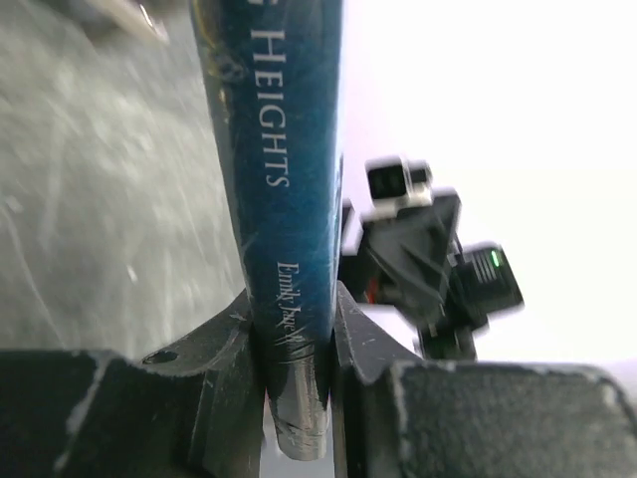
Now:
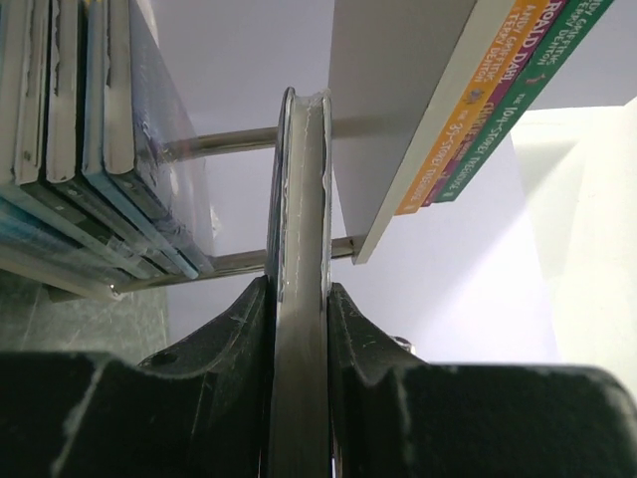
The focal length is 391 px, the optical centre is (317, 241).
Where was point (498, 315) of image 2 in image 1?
out of view
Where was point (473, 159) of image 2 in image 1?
out of view
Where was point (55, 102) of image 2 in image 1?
out of view
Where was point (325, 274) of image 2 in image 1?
moved
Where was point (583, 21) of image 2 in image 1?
out of view
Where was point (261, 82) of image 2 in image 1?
out of view
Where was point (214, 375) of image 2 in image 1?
on the gripper
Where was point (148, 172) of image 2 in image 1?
out of view
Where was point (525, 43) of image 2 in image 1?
out of view
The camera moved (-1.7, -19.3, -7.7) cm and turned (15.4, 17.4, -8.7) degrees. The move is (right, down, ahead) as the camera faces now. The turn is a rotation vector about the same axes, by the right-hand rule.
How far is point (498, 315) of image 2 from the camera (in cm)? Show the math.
In image 1: out of view, so can't triangulate
Estimated depth ≈ 91.9 cm
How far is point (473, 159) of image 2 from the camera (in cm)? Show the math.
In image 1: out of view, so can't triangulate
Estimated depth ≈ 26.9 cm
